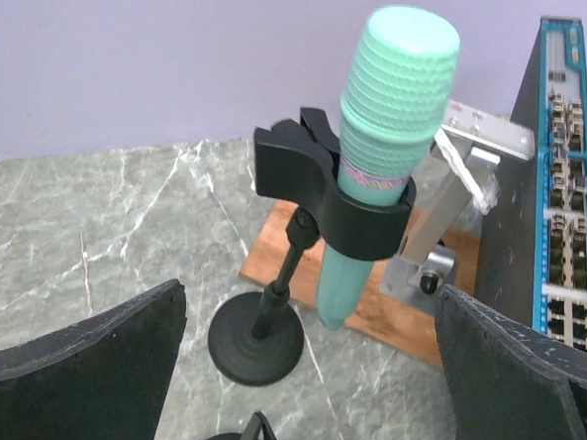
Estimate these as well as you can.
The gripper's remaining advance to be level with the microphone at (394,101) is 6 cm.
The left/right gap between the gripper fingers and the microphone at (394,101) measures 3 cm right.
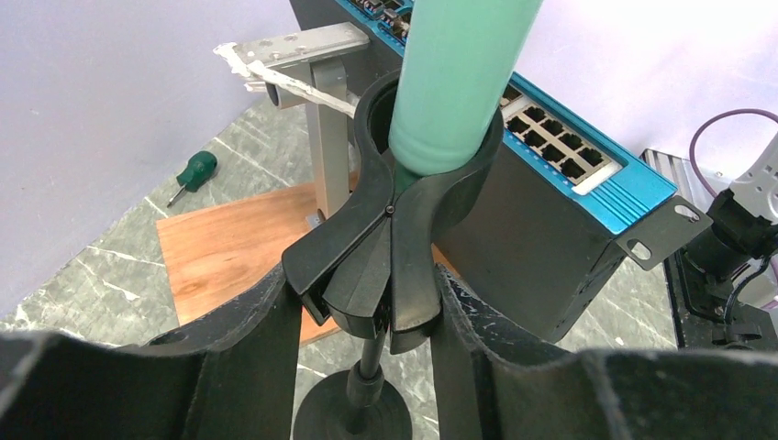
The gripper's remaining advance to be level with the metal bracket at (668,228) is 4 cm.
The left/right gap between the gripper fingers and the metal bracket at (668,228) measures 14 cm right.
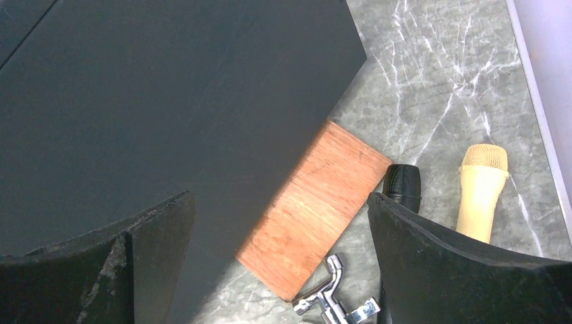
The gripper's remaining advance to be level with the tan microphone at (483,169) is 12 cm.
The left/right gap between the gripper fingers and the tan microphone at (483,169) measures 22 cm right.
